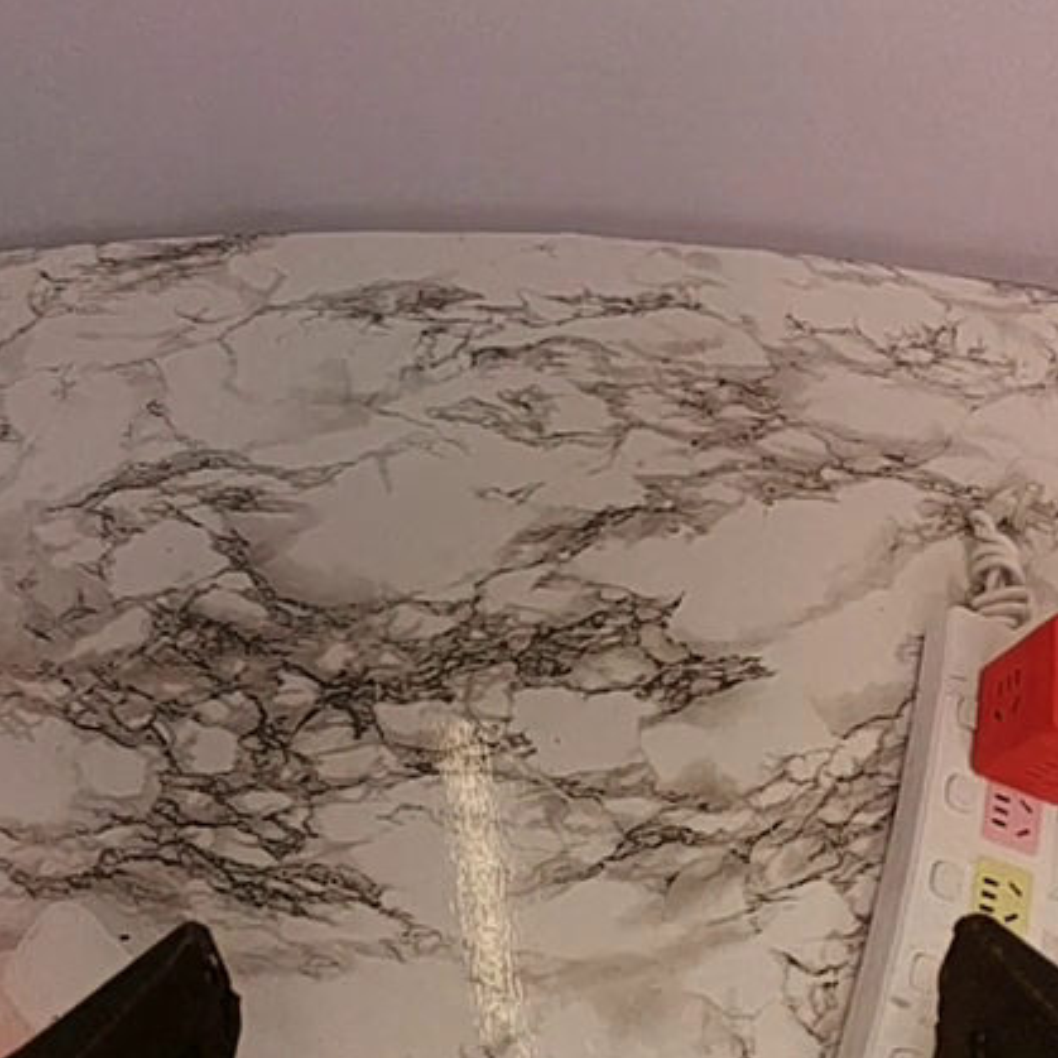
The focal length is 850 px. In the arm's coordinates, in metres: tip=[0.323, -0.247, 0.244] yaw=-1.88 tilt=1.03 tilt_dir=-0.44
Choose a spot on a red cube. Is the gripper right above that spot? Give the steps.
Red cube: pixel (1046, 746)
Going straight down, the gripper lands at: (460, 1020)
Offset right in the image ≈ 0.233 m
Offset up in the image ≈ 0.091 m
Image right, in the arm's axes = (cos(yaw), sin(yaw)) = (cos(-1.88), sin(-1.88)) = (-0.304, -0.953)
Image up, in the arm's axes = (-sin(yaw), cos(yaw)) = (0.953, -0.304)
Move = offset right × image right + offset up × image up = 0.233 × (-0.304, -0.953) + 0.091 × (0.953, -0.304) = (0.016, -0.250) m
Goal = tip + move = (0.323, -0.247) + (0.016, -0.250) = (0.339, -0.497) m
Distance to move = √(0.016² + (-0.250)²) = 0.251 m
Lined up (within 0.02 m)? 0.251 ≥ 0.02, so no
